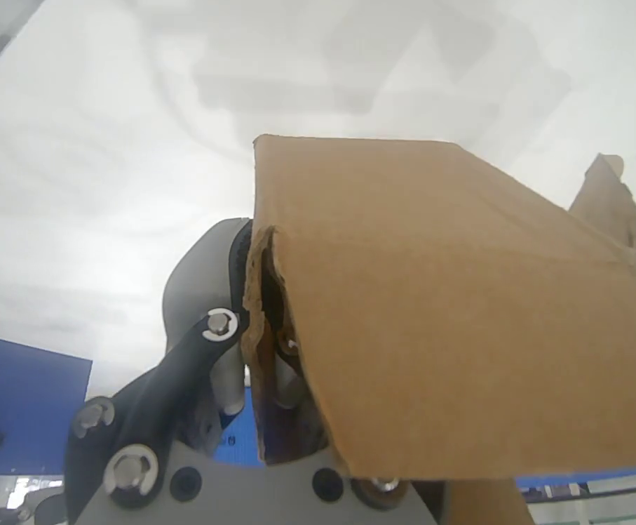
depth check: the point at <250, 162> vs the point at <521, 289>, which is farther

point at <250, 162>

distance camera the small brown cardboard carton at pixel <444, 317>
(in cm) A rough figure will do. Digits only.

8

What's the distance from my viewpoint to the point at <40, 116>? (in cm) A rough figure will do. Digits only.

14

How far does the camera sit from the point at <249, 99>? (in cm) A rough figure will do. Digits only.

16

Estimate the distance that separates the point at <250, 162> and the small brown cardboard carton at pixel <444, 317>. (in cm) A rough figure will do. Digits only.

15

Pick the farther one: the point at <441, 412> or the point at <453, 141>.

point at <453, 141>

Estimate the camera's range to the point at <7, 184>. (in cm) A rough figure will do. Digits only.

17

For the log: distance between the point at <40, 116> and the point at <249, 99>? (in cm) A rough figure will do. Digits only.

11

